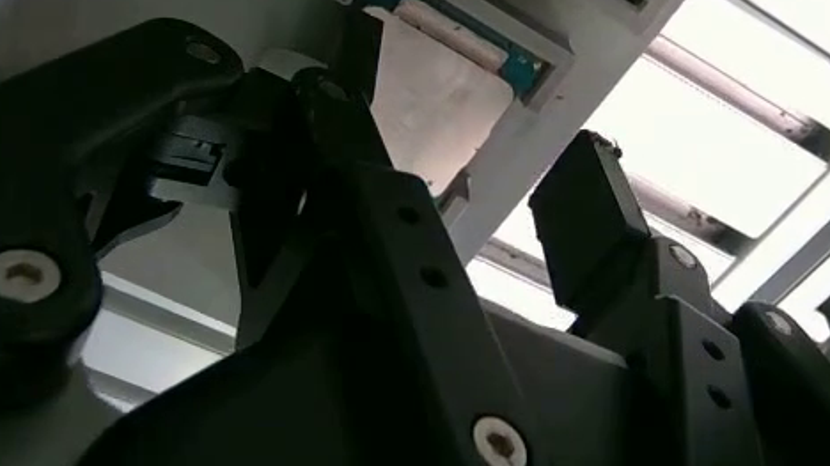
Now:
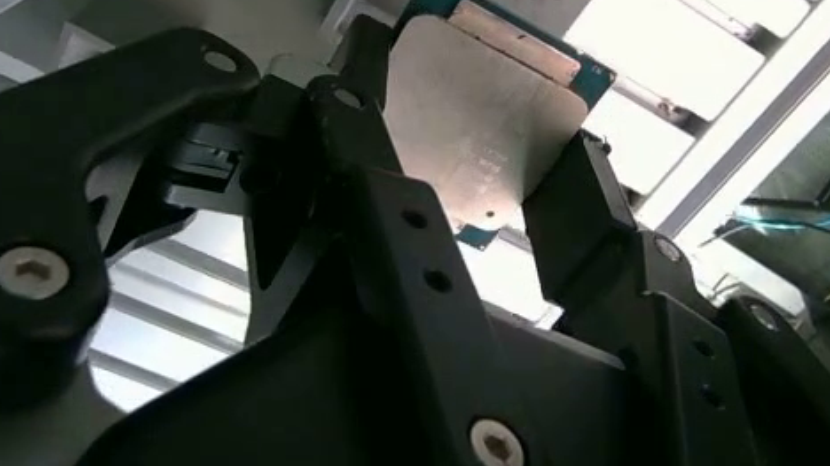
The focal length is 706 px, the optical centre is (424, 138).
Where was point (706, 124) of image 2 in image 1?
[750, 242]
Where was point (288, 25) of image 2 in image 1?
hidden
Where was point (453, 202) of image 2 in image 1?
out of view
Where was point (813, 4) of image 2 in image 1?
out of view
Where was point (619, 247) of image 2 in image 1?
on the gripper
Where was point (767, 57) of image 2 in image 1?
out of view
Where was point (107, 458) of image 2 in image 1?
on the gripper
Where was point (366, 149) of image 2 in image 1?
on the gripper
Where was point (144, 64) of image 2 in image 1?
on the gripper
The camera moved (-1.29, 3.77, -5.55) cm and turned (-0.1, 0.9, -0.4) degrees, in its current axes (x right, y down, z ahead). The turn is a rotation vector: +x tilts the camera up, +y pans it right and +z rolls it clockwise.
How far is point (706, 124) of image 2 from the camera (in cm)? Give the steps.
In image 1: (750, 242)
Lens distortion: small
Corrected for the turn = (750, 242) rotated by (0.1, -0.9, 0.4) degrees = (736, 242)
Parallax in y = 242 - 124 = 118 px
Pixels from centre = 242 - 138 = 104 px
Depth = (focal length * move down - pixels from centre * move ahead) / parallax = (706 * 3.77 - 104 * (-5.55)) / 118 = (2661.62 - (-577.2)) / 118 = 3238.82 / 118 = 27.4 cm
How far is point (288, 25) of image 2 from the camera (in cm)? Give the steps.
In image 1: hidden, so can't triangulate
Depth: about 24.4 cm
